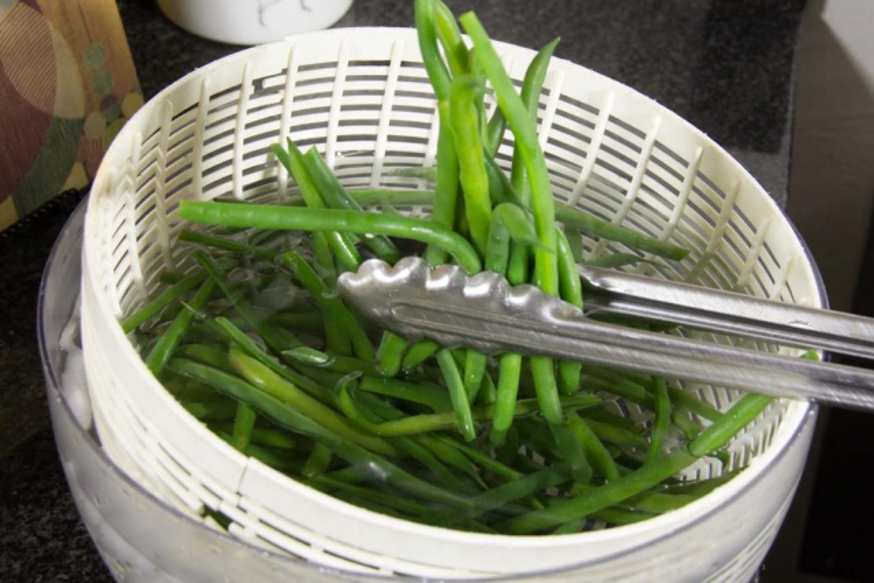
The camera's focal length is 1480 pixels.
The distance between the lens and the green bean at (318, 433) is 19.5 in.
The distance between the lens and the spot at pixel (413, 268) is 19.4 in.
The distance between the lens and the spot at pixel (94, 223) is 18.8 in.
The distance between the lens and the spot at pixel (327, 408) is 19.9 in.
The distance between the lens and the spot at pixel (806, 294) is 19.7 in.
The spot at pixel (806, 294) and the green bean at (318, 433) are 6.7 in apart.
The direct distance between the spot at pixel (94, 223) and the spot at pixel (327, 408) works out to 3.9 in.
